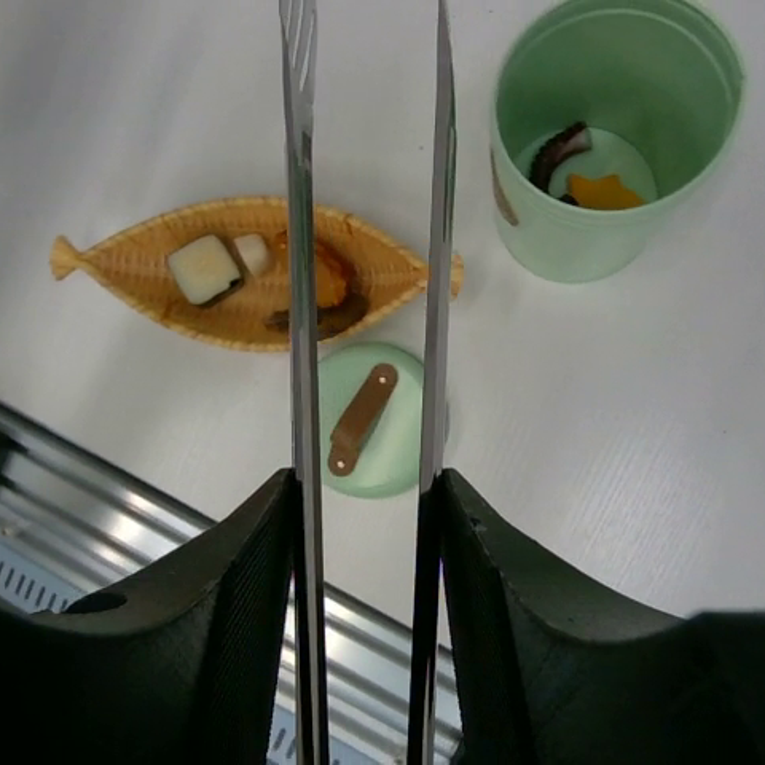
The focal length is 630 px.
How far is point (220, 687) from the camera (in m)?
0.070
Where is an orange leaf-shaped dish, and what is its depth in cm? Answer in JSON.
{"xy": [128, 263], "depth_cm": 44.9}
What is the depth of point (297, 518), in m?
0.127
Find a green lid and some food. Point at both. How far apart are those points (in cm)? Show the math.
Green lid: at (386, 470), depth ≈ 41.9 cm
Food: at (206, 271), depth ≈ 43.5 cm
Offset across the image ≈ 18.5 cm
Depth offset = 43.5 - 41.9 = 1.6 cm
Total distance = √(offset across the image² + depth offset²) = √(18.5² + 1.6²) = 18.6 cm
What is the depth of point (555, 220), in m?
0.298
